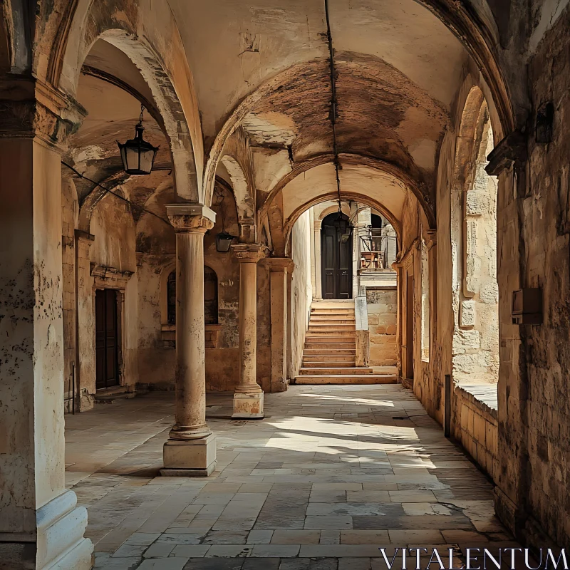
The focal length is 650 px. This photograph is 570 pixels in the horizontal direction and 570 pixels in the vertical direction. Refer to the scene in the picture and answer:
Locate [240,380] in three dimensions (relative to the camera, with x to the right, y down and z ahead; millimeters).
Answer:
(-750, 1614, 11008)

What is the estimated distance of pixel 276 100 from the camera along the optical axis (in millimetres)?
8688

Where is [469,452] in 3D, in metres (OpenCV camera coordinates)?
(2.06, 1.86, 7.28)

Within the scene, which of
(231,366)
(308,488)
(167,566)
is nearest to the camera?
(167,566)

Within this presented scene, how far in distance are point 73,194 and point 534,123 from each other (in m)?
9.03

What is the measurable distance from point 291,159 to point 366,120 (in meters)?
1.78

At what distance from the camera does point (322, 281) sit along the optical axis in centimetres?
2894

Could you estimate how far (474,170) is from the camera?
311 inches

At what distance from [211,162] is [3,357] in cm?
439

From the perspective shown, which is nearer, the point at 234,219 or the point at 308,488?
the point at 308,488

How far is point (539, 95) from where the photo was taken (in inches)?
164

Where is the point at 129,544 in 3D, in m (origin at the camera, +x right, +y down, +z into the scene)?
(-1.06, 1.76, 4.43)

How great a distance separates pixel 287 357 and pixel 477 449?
9.16 metres

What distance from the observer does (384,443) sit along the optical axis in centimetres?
832

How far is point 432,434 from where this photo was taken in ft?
29.3

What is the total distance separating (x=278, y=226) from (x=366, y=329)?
4937mm

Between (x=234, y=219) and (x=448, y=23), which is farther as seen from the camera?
(x=234, y=219)

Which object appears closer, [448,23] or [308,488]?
[448,23]

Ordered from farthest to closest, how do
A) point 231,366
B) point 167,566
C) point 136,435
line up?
point 231,366, point 136,435, point 167,566

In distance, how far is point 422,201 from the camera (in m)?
10.8

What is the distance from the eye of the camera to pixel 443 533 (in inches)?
179

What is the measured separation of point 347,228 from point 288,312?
277 cm

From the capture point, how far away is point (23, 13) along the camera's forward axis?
132 inches
